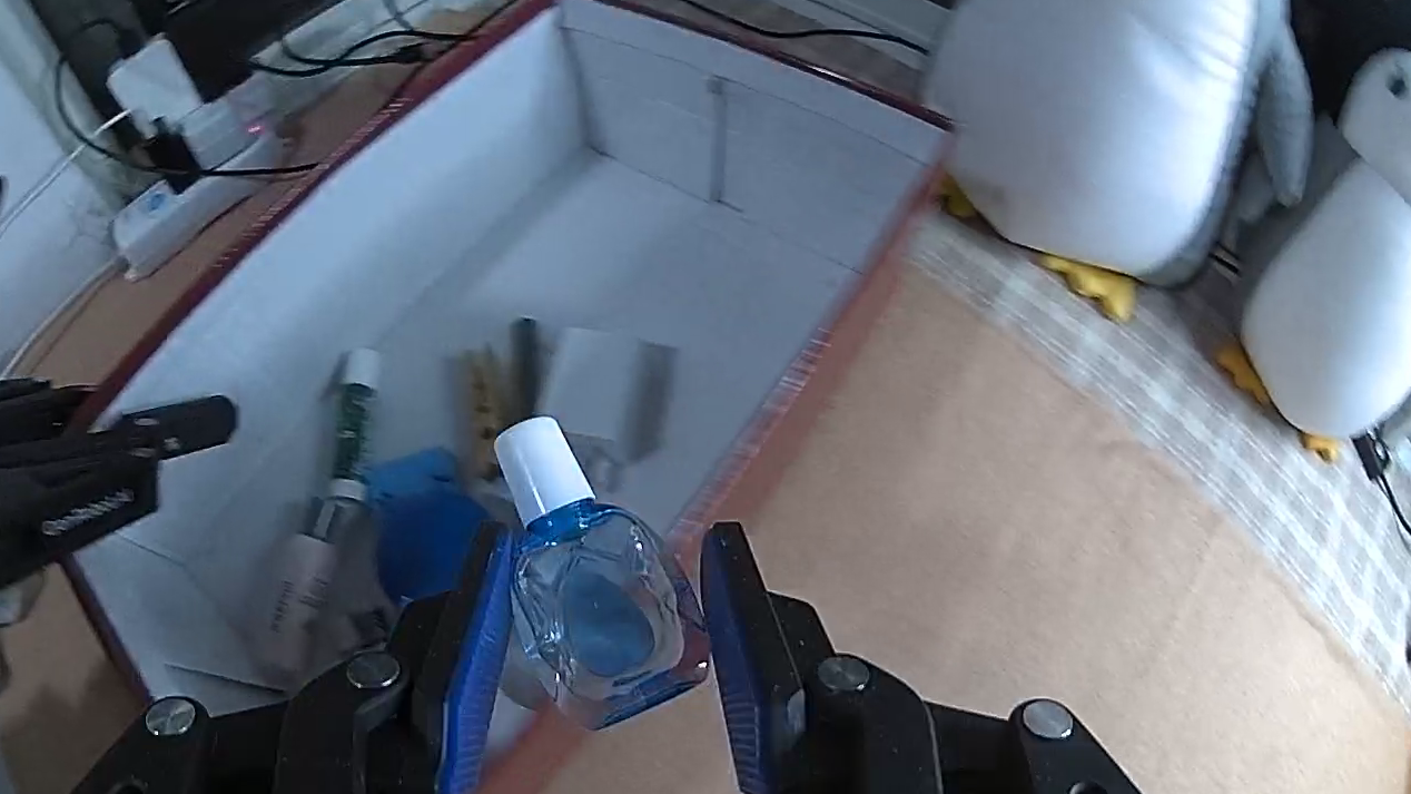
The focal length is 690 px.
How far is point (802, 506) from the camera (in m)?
0.254
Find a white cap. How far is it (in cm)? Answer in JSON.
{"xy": [544, 478], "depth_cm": 12.2}
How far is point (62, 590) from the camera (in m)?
0.261
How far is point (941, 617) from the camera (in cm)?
22.4
